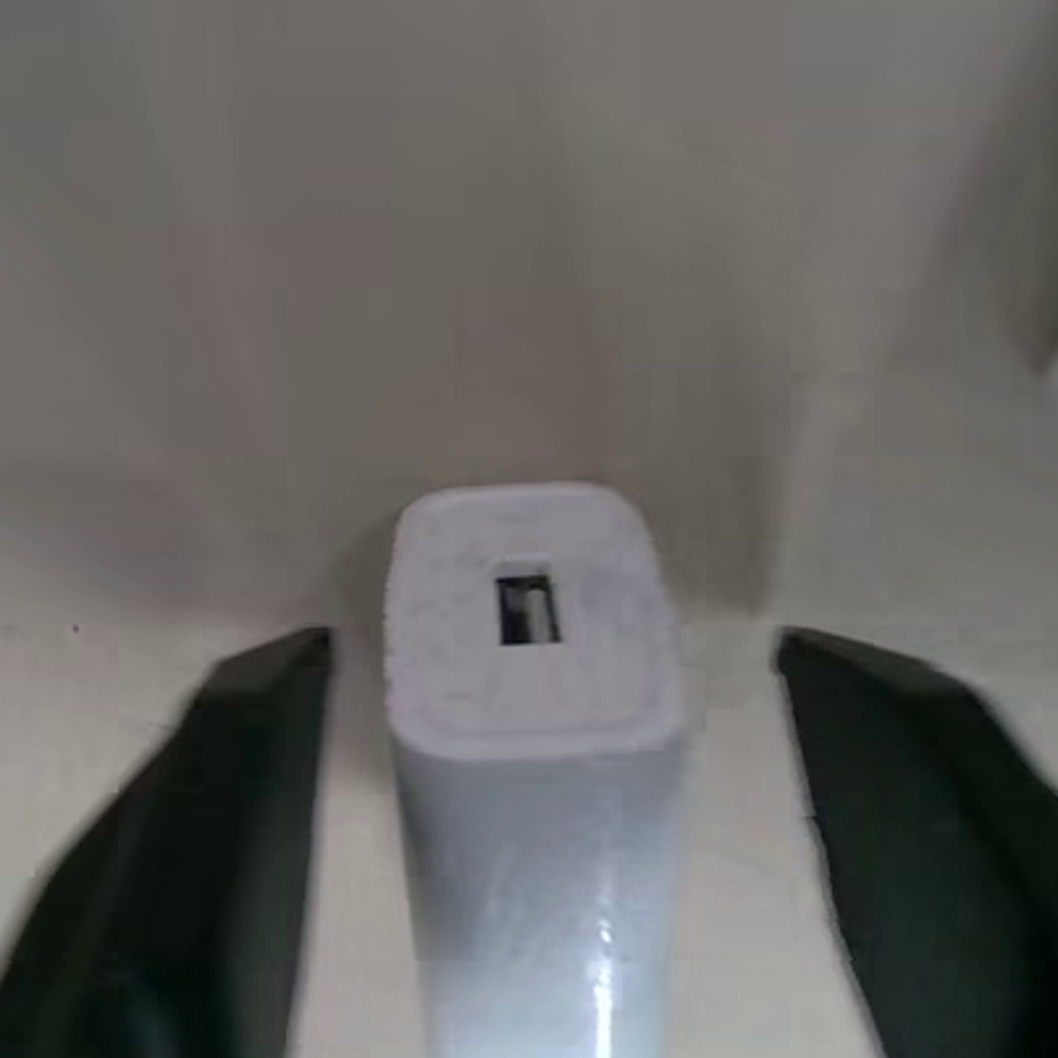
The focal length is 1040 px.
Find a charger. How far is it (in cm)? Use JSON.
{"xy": [534, 770], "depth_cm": 8.0}
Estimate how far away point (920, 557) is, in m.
0.107
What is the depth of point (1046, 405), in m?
0.098
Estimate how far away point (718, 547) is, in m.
0.107
